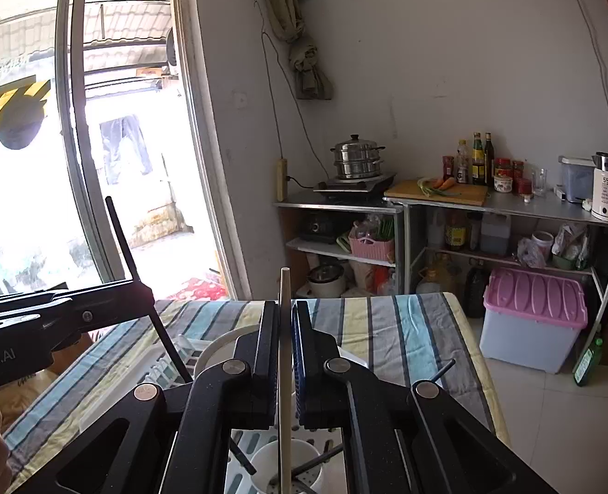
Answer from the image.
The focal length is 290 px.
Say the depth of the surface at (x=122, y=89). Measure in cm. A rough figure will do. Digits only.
226
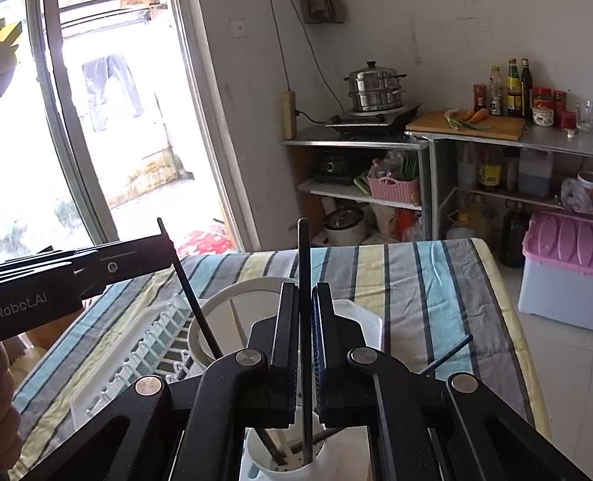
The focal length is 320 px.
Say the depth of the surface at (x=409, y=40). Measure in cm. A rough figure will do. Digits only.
129
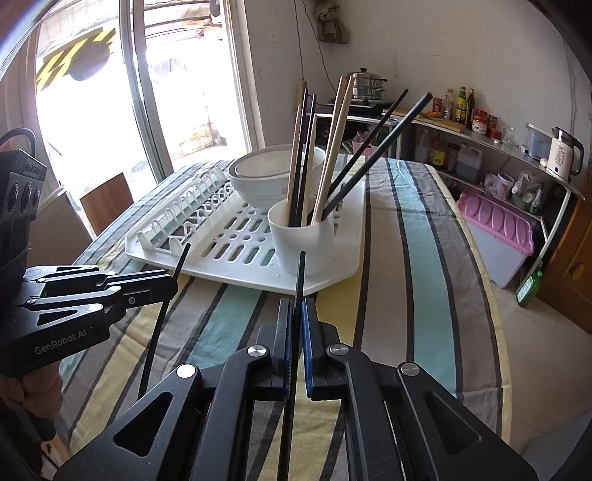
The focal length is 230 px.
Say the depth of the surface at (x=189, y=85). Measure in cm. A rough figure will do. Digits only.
144
